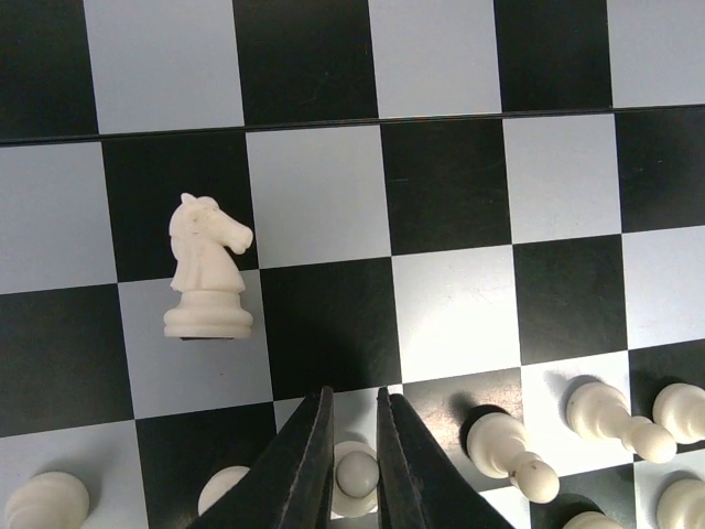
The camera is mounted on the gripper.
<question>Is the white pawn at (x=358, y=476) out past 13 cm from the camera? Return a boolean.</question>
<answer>false</answer>
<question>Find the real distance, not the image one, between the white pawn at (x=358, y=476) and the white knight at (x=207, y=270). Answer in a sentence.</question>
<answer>I get 5.6 cm.</answer>
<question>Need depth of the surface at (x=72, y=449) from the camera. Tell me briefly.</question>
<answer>Looks like 9.7 cm.</answer>
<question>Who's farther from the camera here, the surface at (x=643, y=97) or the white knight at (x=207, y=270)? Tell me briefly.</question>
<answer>Looks like the surface at (x=643, y=97).</answer>
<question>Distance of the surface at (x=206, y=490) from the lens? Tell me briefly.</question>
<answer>9.7 cm, roughly.</answer>
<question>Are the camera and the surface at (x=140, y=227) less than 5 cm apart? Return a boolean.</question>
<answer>false</answer>
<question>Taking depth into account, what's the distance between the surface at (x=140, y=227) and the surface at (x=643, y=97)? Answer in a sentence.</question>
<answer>They're about 13.1 cm apart.</answer>
